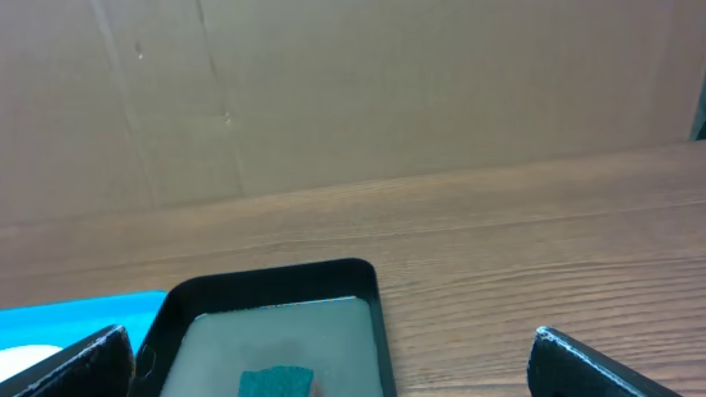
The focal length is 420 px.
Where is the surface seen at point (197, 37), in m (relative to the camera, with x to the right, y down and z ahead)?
(-0.212, -0.219, 0.548)

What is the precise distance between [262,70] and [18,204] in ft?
1.527

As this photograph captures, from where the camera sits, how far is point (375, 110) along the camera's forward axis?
599mm

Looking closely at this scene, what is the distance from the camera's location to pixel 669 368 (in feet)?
0.965

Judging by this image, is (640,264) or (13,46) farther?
(13,46)

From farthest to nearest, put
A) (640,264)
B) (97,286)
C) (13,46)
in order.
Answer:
(13,46) → (97,286) → (640,264)

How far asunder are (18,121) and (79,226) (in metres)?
0.179

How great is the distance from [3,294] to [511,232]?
23.55 inches

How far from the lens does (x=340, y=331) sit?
35.1 centimetres

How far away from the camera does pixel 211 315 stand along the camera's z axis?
0.386 meters

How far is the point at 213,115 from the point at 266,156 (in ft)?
0.315

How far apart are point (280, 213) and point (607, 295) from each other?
38.6 centimetres

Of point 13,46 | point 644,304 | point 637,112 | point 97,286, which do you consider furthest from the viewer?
point 637,112

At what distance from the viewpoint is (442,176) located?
2.035ft

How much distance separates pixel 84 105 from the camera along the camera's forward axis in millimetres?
579

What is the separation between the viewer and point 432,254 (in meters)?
0.445

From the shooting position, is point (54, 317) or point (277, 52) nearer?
point (54, 317)

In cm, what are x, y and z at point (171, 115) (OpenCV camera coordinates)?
(-26.6, -12.2, 59.0)

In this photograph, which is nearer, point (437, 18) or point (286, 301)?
point (286, 301)

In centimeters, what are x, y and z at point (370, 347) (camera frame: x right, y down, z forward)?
(1.4, 11.9, 33.2)

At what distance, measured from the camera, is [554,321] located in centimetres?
34.4

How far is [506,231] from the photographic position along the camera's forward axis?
470mm

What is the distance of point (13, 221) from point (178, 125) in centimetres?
34.5
